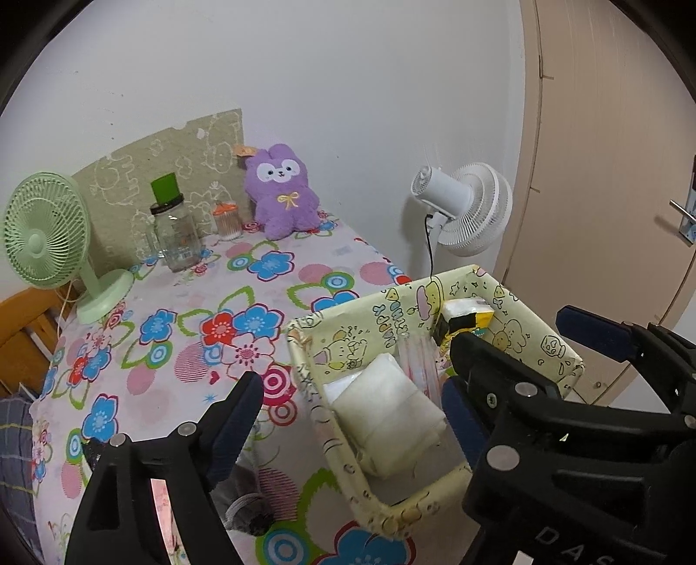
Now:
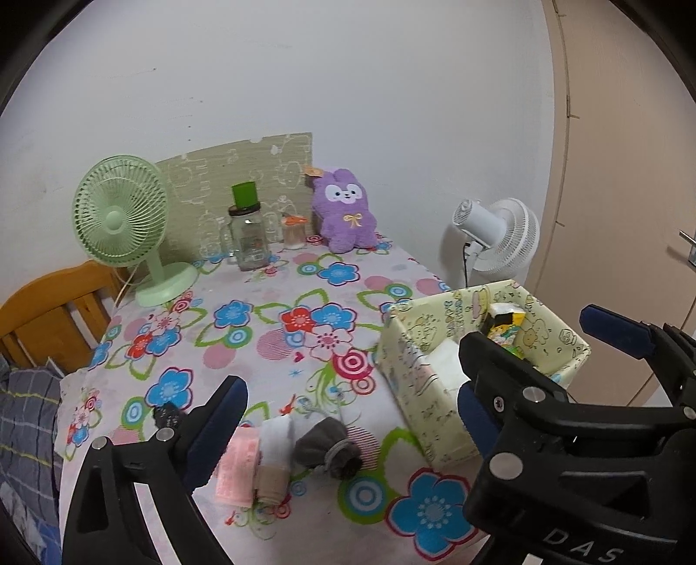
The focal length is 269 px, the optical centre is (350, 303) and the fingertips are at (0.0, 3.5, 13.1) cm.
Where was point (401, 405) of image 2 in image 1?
[325, 441]
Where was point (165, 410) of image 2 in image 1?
[91, 447]
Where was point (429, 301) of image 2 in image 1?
[349, 309]
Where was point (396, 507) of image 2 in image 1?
[322, 563]
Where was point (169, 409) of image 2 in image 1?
[95, 445]
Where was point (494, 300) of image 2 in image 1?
[450, 295]
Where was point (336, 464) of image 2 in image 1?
[238, 524]
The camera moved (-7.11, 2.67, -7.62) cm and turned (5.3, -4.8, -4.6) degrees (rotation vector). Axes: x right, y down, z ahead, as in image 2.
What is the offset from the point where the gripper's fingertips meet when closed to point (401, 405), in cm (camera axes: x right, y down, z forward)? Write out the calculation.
Same point in image 1: (325, 441)
Lens distortion: too large to triangulate
Depth ≈ 26.5 cm
Right of the camera ≈ 5.4 cm
Down from the camera ≈ 10.8 cm
From the fingertips = (right, down, depth) - fingertips = (5.4, 10.8, 26.5) - (0.0, 3.5, 13.1) = (5.4, 7.3, 13.4) cm
Is that point where the fingertips would close? no
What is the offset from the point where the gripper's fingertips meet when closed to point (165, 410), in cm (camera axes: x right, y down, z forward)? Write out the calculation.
Same point in image 1: (91, 447)
Lens distortion: too large to triangulate
Depth ≈ 23.4 cm
Right of the camera ≈ -21.1 cm
Down from the camera ≈ 12.2 cm
From the fingertips = (right, down, depth) - fingertips = (-21.1, 12.2, 23.4) - (0.0, 3.5, 13.1) = (-21.1, 8.7, 10.3) cm
Is that point where the fingertips would close? no
